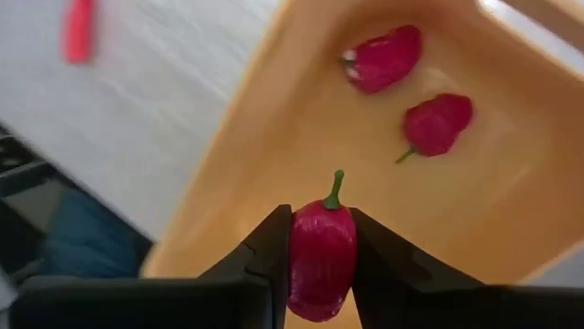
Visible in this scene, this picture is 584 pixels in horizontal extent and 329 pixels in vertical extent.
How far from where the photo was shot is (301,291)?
0.284ft

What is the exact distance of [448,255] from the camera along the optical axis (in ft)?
0.574

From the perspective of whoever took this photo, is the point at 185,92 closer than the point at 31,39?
Yes

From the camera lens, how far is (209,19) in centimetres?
18.8

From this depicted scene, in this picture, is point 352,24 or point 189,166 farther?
point 189,166

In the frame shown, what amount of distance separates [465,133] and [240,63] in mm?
138

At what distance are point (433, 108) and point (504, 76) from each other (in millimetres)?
35

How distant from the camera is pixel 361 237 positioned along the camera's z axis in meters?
0.084

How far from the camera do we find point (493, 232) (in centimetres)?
15.8

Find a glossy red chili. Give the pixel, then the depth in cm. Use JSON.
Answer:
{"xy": [322, 249], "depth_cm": 8.3}

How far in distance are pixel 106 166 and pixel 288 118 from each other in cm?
17.6

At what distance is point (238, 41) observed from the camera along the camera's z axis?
0.612ft

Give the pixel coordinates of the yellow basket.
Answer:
(273, 137)

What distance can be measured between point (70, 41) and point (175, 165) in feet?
0.367

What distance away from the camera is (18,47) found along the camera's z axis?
24.3cm

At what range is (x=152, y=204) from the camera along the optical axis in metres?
0.253

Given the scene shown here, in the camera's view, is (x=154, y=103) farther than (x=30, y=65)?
No

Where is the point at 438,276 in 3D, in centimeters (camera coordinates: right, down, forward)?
(3.0, 2.3, 6.0)

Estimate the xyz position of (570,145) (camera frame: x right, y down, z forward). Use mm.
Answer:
(134, -9, 142)
